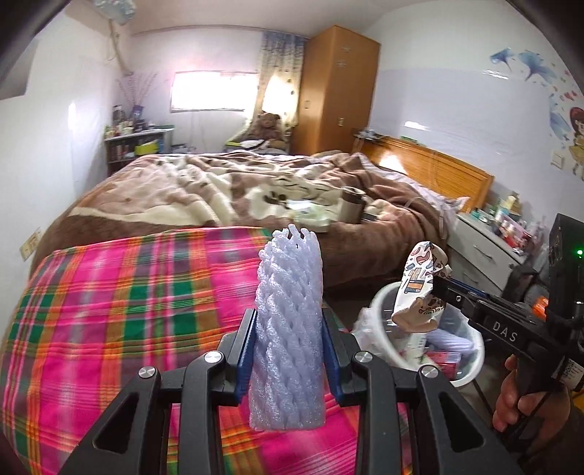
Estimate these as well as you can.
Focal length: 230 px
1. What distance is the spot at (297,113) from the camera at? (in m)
2.21 m
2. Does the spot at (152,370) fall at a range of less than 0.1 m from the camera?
yes
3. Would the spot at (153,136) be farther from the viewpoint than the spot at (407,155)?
yes
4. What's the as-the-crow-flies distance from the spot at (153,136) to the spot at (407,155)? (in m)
2.37 m
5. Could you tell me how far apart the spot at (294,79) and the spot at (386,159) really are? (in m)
1.48 m
